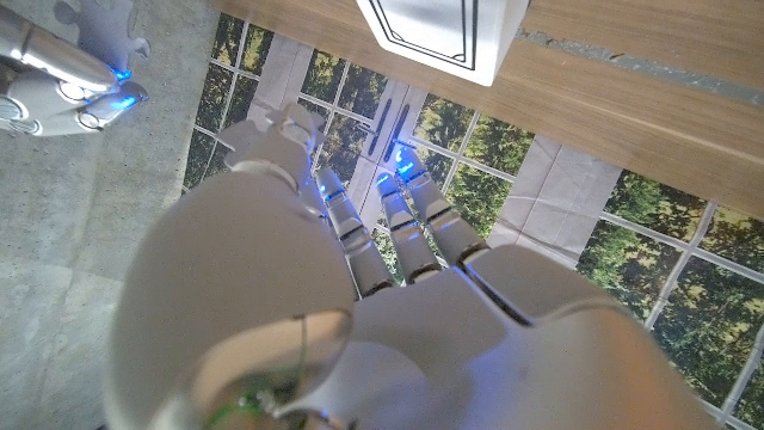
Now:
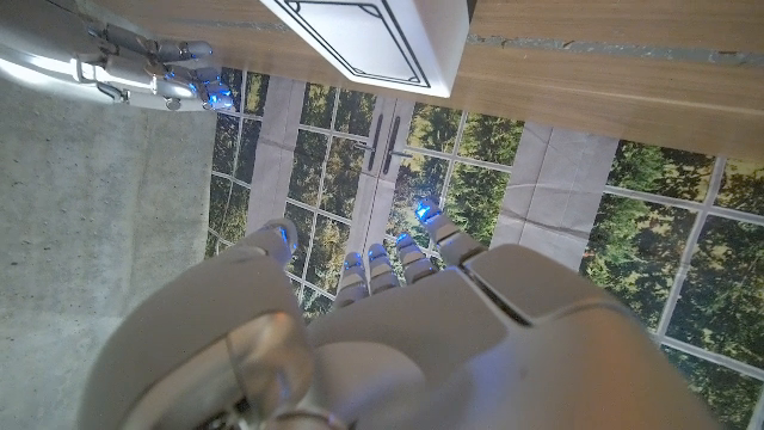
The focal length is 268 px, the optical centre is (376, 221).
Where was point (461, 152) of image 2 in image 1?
[467, 153]
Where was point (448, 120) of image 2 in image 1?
[458, 117]
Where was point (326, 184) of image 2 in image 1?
[321, 161]
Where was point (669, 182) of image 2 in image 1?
[661, 218]
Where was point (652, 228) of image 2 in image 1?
[639, 260]
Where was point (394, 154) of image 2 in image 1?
[398, 143]
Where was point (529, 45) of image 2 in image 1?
[573, 51]
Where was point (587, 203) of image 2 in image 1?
[583, 226]
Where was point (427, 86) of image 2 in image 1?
[472, 68]
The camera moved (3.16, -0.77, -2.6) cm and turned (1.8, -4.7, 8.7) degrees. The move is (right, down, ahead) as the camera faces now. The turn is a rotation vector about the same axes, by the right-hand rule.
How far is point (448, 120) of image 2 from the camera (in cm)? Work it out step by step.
Match in image 1: (458, 117)
Lens distortion: small, but non-square pixels can throw off triangulation
Depth ≈ 57.4 cm
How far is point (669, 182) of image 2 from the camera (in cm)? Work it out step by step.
Match in image 1: (661, 218)
Lens distortion: small
Without the rotation = (661, 218) rotated by (-1.8, 4.7, -8.7) degrees = (708, 178)
Disparity in x = 708 - 669 = 39 px
Pixels from centre = 708 - 376 = 332 px
Depth = (focal length × move right - pixels from centre × move ahead) / disparity = (268 × 3.16 - 332 × (-2.6)) / 39 = (846.88 - (-863.2)) / 39 = 1710.08 / 39 = 43.8 cm
